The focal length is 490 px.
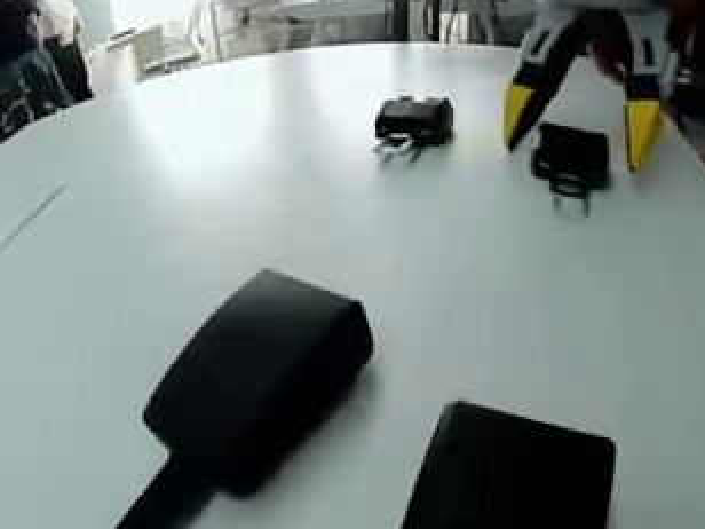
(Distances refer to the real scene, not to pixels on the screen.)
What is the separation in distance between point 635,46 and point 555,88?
0.221 ft

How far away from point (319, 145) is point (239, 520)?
27.8 cm

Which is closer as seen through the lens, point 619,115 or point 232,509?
point 232,509

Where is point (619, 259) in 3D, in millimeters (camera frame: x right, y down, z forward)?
(130, -8, 216)

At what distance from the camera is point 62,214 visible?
1.167 ft

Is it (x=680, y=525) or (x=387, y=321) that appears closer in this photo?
(x=680, y=525)

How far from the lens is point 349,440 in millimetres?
153

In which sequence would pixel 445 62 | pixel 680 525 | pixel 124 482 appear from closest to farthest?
pixel 680 525 < pixel 124 482 < pixel 445 62

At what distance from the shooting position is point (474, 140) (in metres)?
0.339

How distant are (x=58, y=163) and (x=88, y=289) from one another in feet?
1.085

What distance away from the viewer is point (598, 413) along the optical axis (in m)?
0.148

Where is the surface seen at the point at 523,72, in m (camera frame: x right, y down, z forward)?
(0.112, -0.144, 0.315)

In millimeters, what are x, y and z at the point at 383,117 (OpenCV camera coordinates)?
(19, -106, 338)

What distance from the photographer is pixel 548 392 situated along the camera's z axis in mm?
158

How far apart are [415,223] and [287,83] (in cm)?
35.5

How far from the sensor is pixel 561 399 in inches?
6.08

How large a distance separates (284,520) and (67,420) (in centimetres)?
11.6

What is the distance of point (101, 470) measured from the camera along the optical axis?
0.156 m

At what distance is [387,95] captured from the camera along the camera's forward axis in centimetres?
44.8

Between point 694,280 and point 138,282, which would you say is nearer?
point 694,280

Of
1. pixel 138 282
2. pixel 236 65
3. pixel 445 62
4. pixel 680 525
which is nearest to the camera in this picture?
pixel 680 525

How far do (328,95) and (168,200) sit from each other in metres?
0.212

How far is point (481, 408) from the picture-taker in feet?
0.397
